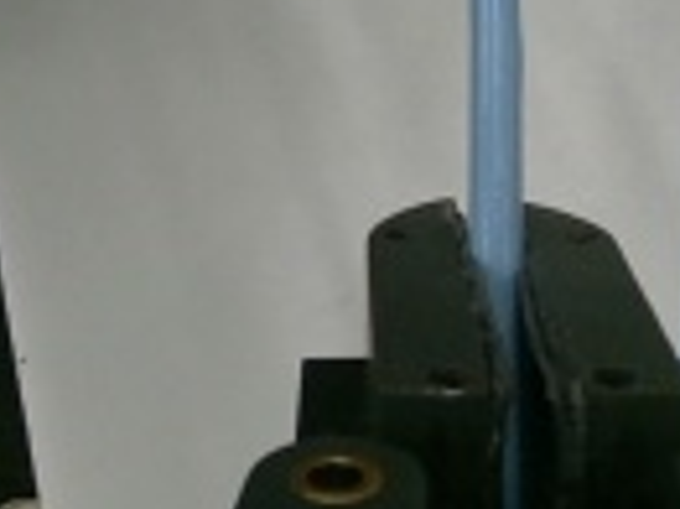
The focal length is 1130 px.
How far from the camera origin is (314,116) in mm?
254

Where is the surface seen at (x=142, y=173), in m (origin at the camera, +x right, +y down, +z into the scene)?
(-0.045, -0.018, 0.260)

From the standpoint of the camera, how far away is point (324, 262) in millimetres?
239

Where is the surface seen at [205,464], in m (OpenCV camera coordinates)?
(-0.027, 0.042, 0.226)

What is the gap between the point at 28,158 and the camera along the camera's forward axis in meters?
0.269

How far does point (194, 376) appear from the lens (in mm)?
235

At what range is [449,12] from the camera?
0.258 metres

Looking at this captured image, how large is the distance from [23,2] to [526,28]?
130 millimetres

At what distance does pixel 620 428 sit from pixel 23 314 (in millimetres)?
198

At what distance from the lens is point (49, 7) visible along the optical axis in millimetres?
288

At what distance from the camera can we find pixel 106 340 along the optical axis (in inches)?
9.60

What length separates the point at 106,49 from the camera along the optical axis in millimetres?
278

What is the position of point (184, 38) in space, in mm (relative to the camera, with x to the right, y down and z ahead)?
(-37, -52, 273)

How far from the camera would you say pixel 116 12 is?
282mm
